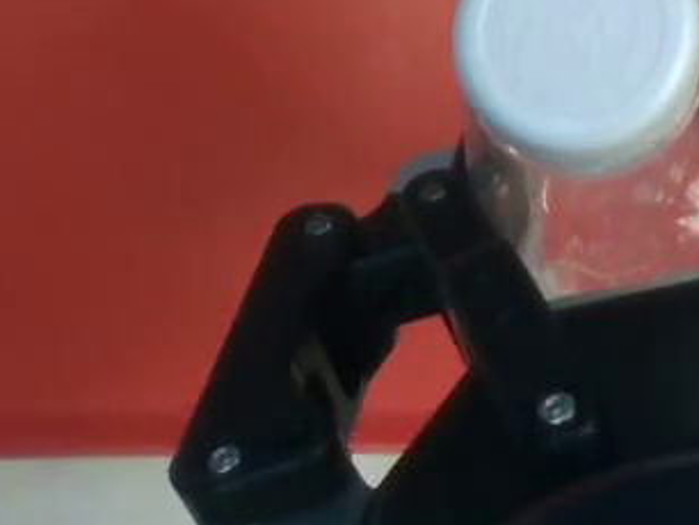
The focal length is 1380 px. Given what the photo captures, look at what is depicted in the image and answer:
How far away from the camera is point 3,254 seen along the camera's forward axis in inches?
16.81

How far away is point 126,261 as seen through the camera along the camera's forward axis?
43.7 cm

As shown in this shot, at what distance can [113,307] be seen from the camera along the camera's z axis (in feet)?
1.445

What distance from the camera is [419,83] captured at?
44.0cm

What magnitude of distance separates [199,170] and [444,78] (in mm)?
83

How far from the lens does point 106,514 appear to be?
0.461m

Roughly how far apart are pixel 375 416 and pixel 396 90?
0.113m

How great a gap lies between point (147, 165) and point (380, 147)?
0.073 metres

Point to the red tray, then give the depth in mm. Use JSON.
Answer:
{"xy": [163, 51], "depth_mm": 419}

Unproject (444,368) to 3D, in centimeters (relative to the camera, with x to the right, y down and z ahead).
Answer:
(3.3, 3.7, 47.6)

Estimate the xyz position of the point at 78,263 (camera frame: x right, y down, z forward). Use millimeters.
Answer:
(-83, 0, 433)

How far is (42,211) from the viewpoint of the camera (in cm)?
42.6

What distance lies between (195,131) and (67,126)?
0.037 meters

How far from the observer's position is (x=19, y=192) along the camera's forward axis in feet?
1.386

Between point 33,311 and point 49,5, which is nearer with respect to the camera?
point 49,5

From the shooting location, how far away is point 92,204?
0.429m
